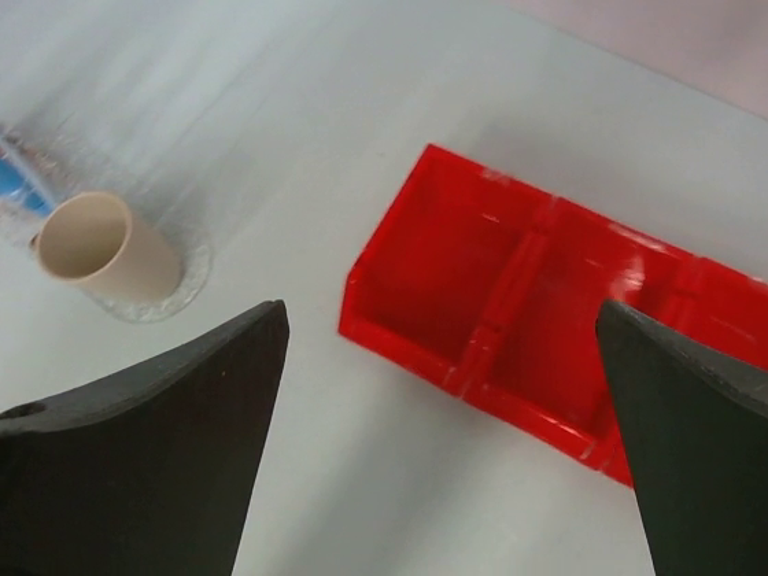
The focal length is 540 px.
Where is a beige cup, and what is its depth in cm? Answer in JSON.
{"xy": [96, 246], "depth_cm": 47.3}
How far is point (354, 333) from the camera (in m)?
0.46
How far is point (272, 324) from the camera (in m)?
0.14
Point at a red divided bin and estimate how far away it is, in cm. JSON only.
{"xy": [483, 277], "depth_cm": 50.4}
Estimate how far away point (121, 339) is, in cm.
50.6
